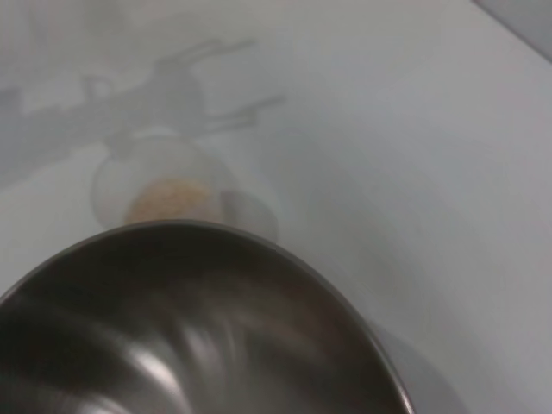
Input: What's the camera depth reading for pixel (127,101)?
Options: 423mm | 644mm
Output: 423mm
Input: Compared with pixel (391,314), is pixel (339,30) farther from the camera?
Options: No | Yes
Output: Yes
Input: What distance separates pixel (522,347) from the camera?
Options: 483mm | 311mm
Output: 311mm
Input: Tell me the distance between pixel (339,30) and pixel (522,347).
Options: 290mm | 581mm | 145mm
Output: 290mm
